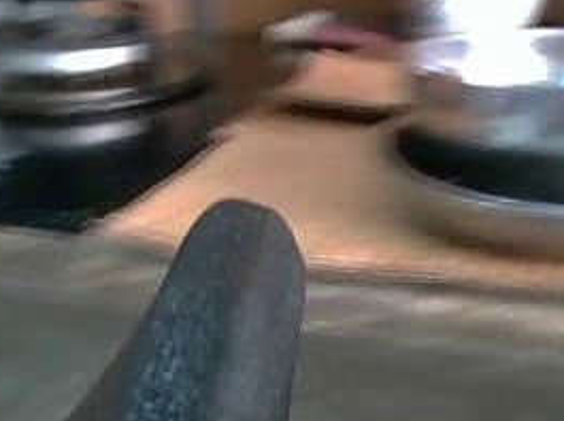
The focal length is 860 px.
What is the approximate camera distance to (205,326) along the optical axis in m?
0.073

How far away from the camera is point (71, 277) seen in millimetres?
337

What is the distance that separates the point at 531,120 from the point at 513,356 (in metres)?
0.085

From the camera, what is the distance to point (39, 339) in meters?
0.341

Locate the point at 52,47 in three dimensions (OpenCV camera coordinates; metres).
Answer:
(-0.145, -0.105, 0.564)

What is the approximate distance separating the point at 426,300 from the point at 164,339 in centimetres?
23.7

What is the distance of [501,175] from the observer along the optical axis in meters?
0.313

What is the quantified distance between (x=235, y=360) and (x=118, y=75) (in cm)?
51.8

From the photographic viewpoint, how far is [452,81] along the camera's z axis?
0.318 metres

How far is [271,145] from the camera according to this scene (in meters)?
0.454

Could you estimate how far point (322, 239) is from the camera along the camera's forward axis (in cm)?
33.7

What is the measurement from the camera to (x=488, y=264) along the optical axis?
1.011 ft

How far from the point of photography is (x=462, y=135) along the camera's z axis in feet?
1.053

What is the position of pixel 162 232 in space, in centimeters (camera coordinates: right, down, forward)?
(-4.6, 0.8, 34.5)

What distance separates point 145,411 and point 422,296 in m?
0.245

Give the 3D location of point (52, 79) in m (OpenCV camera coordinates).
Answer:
(-0.145, -0.084, 0.564)
